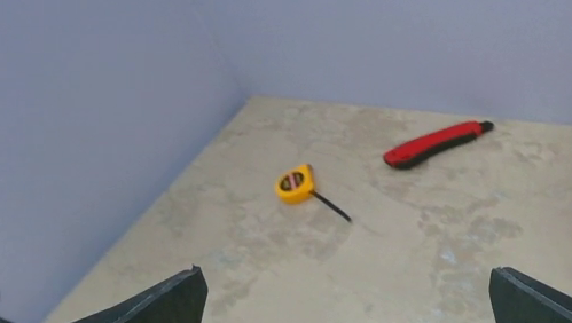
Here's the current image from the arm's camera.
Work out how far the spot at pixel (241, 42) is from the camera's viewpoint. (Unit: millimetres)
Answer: About 921 mm.
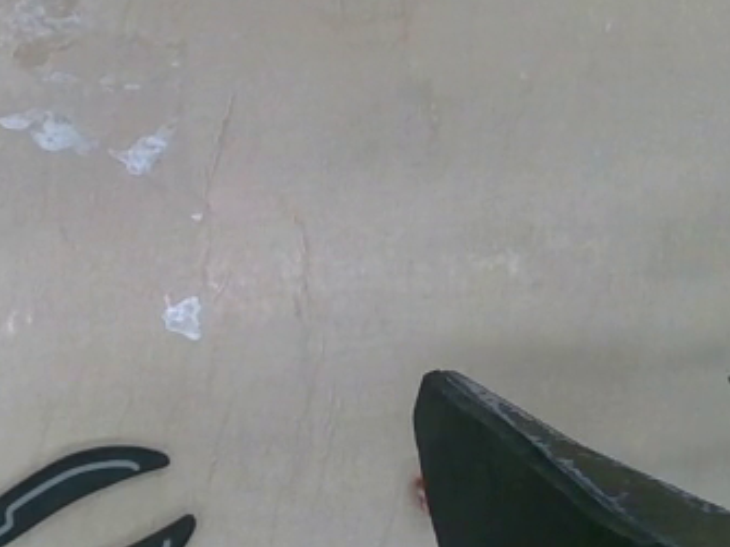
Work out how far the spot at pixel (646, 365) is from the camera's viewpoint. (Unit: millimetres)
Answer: About 430 mm.
